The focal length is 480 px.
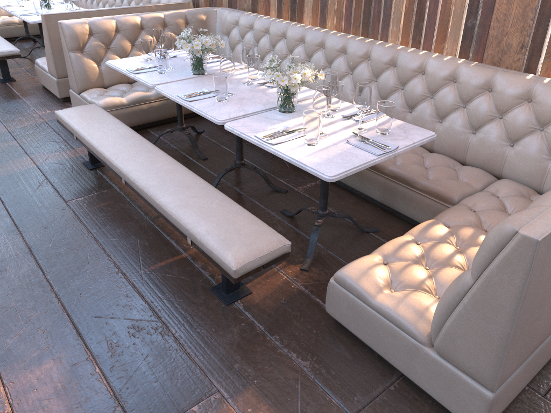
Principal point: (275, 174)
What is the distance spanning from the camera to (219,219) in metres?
2.19

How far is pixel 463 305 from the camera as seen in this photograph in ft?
5.03

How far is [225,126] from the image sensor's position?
8.18 feet

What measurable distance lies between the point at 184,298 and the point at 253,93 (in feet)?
4.37

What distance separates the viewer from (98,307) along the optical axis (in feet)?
7.32

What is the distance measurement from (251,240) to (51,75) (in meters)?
3.70

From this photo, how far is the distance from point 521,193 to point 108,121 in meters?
2.62

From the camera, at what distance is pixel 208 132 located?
417 centimetres

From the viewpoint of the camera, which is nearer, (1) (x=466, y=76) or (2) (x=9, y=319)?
(2) (x=9, y=319)

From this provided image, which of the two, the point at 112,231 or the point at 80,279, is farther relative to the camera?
the point at 112,231

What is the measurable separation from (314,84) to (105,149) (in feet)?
5.88

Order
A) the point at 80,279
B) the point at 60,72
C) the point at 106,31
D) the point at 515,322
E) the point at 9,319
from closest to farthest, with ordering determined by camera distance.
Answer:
the point at 515,322, the point at 9,319, the point at 80,279, the point at 106,31, the point at 60,72

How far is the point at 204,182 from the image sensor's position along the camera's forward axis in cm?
251

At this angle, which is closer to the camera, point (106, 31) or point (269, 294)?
point (269, 294)

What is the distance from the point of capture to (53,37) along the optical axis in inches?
178

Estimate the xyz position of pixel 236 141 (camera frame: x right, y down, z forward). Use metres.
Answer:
(-0.26, -0.22, 3.18)

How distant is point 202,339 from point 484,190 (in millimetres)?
1748

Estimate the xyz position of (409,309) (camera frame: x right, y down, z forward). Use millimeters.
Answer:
(510, 515, 1816)

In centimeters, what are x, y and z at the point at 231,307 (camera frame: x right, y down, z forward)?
(-21, 63, 224)

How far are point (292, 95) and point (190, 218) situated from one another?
90 cm

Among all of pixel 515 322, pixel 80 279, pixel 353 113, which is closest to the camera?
pixel 515 322

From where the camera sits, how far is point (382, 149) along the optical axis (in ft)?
7.26

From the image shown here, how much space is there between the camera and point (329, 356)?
199cm
